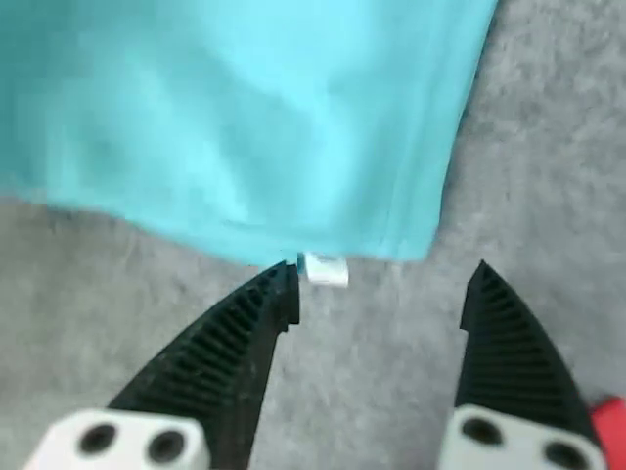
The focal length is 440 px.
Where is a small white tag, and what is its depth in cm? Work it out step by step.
Location: (322, 268)
Edges: (321, 284), (324, 255)
Size in the image = √((324 − 321)² + (284 − 255)²) = 29 px
Real size ≈ 1.2 cm
Depth = focal length × real size ÷ size in the image = 440 × 1.2 ÷ 29 = 18.2 cm
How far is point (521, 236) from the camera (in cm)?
16.8
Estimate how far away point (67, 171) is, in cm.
16.7
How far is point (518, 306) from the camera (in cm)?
10.5
